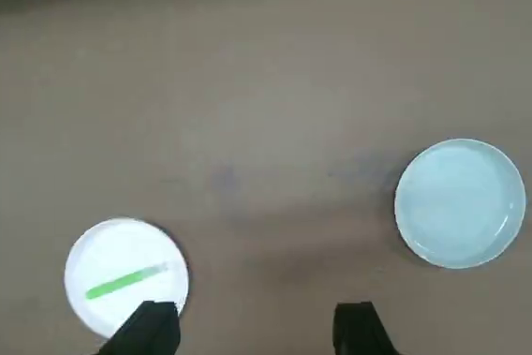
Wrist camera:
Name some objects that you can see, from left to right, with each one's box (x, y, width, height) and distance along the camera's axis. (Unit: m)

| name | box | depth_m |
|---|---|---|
| white plate | [65, 218, 123, 119] | 0.541 |
| green stick | [85, 264, 82, 36] | 0.544 |
| white plate | [395, 139, 131, 130] | 0.523 |

